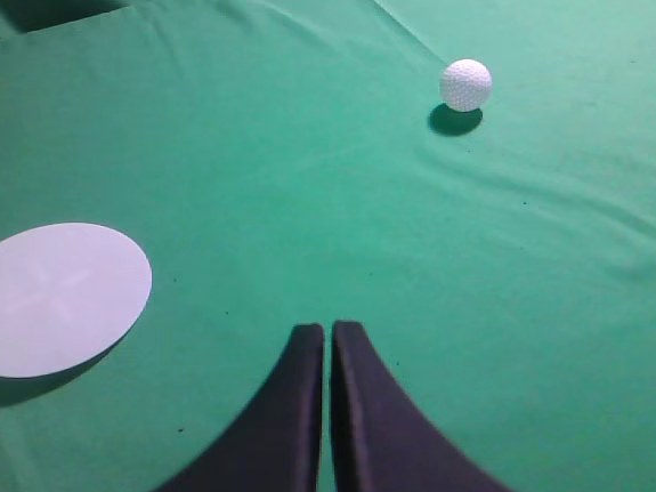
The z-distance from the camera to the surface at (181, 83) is 519 mm.
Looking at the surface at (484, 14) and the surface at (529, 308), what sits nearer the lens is the surface at (529, 308).
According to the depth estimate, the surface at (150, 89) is 517 mm from the camera.
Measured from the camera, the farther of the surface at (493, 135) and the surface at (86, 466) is the surface at (493, 135).
